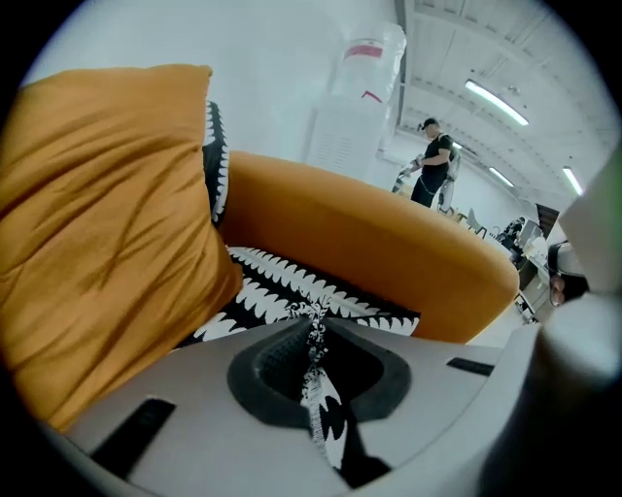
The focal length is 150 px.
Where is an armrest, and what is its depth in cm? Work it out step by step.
Location: (344, 226)
Endpoints: (345, 279), (388, 192)
Span in the image = sqrt((388 - 345)^2 + (279 - 192)^2) = 97 px
Physical span: about 15.0 cm
Depth = focal length * physical span / span in the image = 150 * 15.0 / 97 = 23.2 cm
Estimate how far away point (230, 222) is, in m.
0.310
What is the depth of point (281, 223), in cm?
25.6
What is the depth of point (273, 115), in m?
0.396
